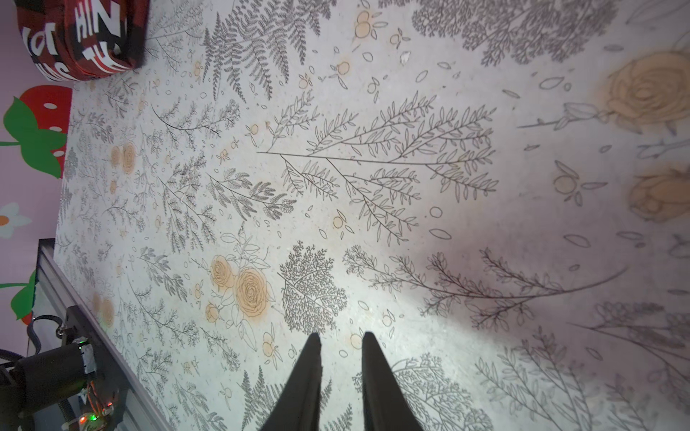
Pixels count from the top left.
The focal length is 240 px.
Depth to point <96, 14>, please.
0.275 m.
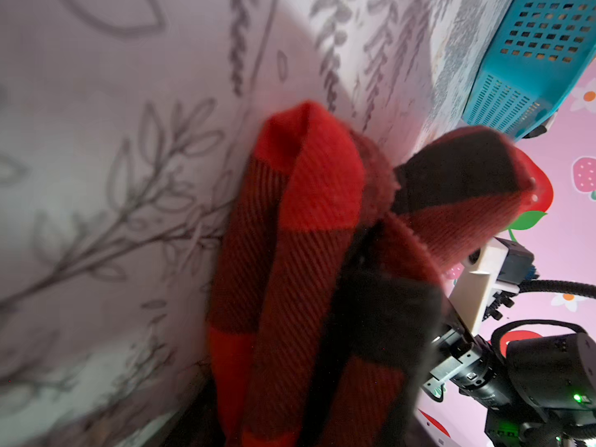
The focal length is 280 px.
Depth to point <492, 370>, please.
0.256 m.
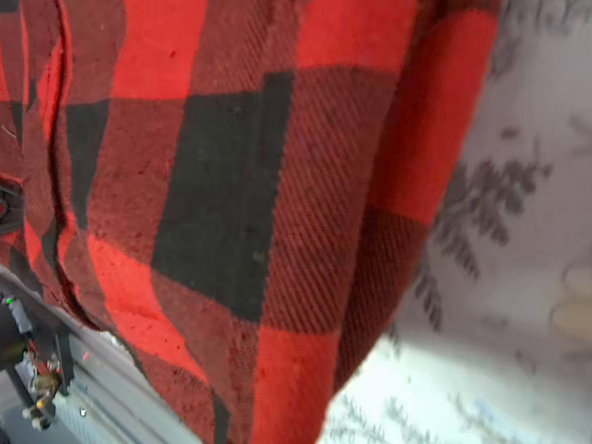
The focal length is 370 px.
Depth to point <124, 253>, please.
0.112 m.
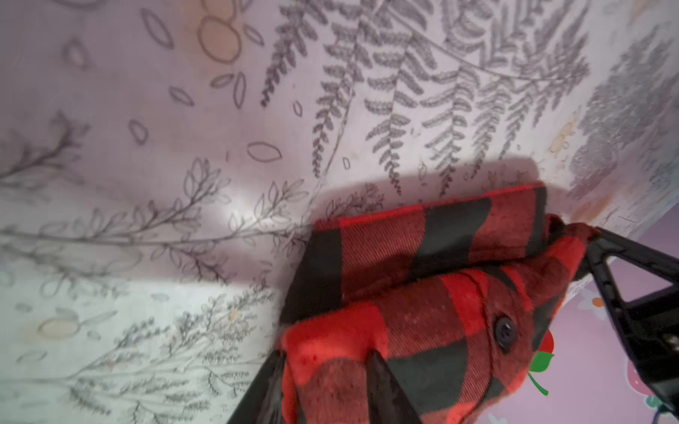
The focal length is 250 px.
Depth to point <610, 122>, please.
0.168 m.
